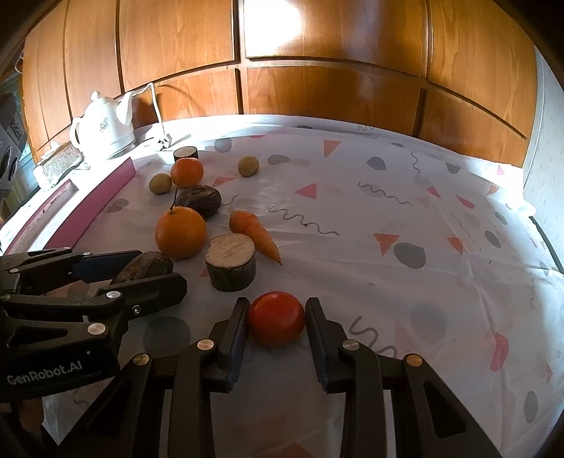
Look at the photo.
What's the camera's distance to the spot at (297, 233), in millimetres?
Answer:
174 millimetres
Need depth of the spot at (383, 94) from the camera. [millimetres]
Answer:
317 millimetres
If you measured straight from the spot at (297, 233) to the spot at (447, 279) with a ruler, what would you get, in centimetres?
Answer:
13 centimetres
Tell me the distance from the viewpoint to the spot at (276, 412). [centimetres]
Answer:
8 centimetres
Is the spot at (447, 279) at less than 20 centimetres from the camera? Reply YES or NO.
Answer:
YES
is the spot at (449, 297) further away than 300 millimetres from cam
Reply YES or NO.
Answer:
NO
